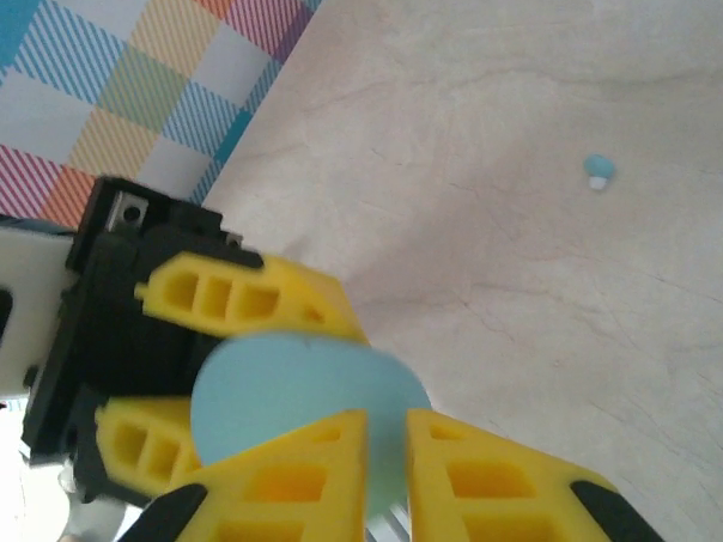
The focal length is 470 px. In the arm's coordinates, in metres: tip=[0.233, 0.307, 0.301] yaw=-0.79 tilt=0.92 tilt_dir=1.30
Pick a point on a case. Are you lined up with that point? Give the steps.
Case: at (287, 387)
Where the gripper would land if lowered vertically: (409, 431)
Gap right in the image ~ -0.026 m
Gap up in the image ~ 0.010 m
Image right, in the arm's axes = (cos(yaw), sin(yaw)) = (cos(-0.79), sin(-0.79)) = (0.704, -0.710)
Image up, in the arm's axes = (-sin(yaw), cos(yaw)) = (0.710, 0.704)
Move = gap right * image right + gap up * image up = -0.026 * (0.704, -0.710) + 0.010 * (0.710, 0.704) = (-0.011, 0.025) m
New position = tip + move = (0.233, 0.307) + (-0.011, 0.025) = (0.222, 0.332) m
Length of the move = sqrt((-0.011)**2 + 0.025**2) = 0.027 m
Lined up (within 0.02 m)? 0.027 >= 0.02, so no
